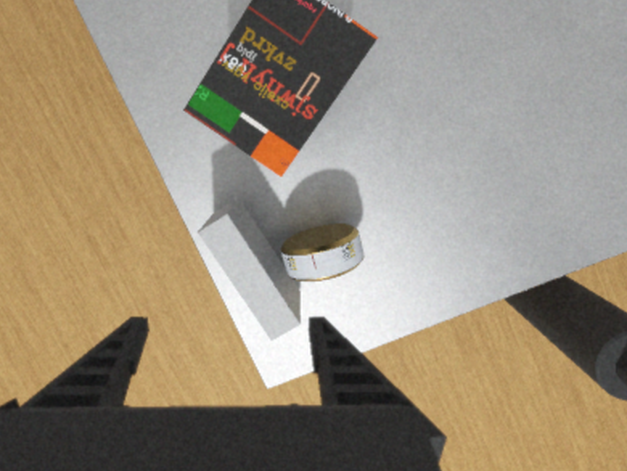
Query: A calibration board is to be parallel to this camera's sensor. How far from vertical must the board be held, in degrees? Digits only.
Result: 74
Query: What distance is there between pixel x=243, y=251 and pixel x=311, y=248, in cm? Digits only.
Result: 6.6
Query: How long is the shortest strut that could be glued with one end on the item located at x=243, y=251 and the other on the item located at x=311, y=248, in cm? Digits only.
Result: 0.8
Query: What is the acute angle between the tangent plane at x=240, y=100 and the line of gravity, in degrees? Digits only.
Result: 90
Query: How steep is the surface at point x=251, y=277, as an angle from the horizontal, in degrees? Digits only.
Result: 0
